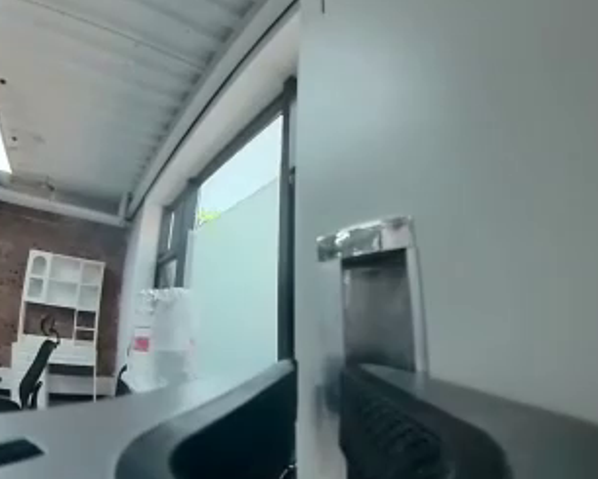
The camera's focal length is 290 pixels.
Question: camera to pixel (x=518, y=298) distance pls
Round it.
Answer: 0.1 metres

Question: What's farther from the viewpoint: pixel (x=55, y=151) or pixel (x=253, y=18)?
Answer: pixel (x=55, y=151)

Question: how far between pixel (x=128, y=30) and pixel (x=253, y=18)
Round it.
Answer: 0.9 metres

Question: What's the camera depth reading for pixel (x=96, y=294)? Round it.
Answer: 3.5 metres

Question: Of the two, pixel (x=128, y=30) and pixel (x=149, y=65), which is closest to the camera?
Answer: pixel (x=128, y=30)

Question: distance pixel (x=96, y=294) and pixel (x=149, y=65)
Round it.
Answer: 3.0 metres

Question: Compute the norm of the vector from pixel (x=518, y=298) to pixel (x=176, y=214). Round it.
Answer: 3.5 metres

